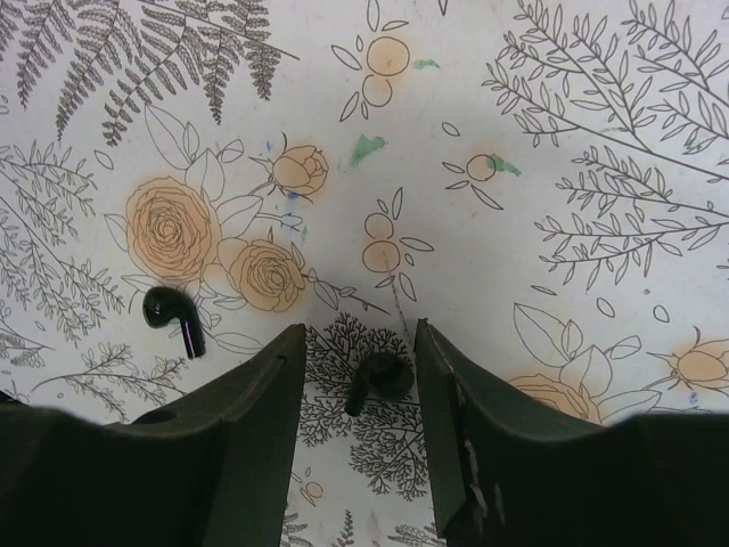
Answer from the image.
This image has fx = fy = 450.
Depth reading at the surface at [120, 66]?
The depth at the surface at [120, 66] is 153 millimeters.
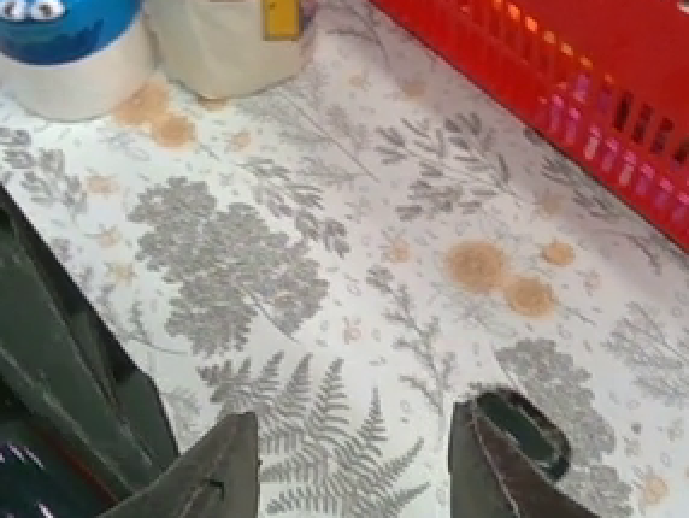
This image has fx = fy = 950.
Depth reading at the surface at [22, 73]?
The depth at the surface at [22, 73] is 667 millimeters.
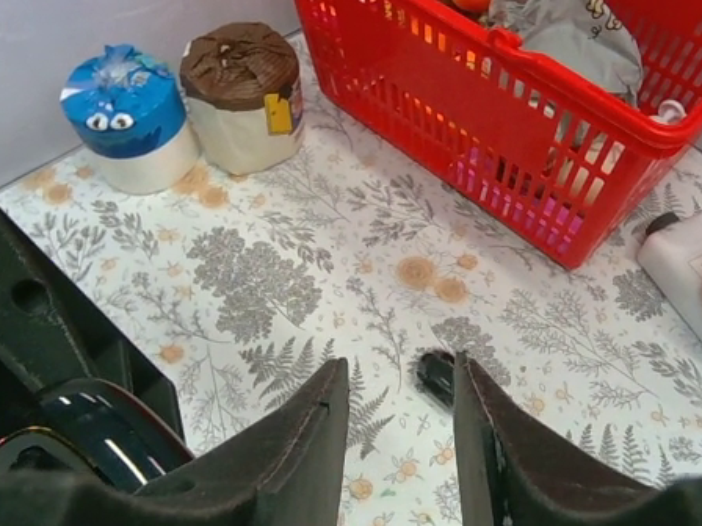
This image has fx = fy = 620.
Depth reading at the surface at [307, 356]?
The depth at the surface at [307, 356] is 585 millimeters.
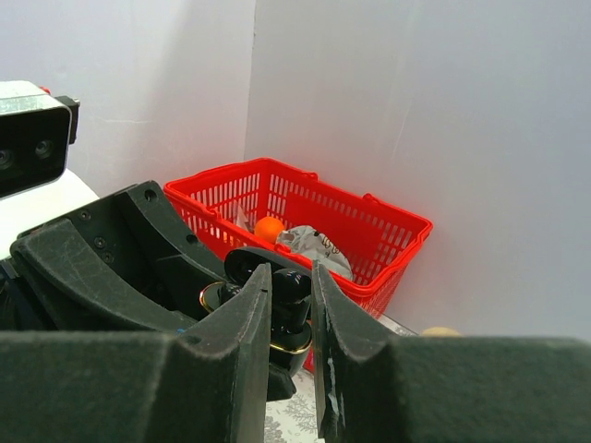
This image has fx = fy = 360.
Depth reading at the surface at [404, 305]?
The depth at the surface at [404, 305] is 818 millimeters.
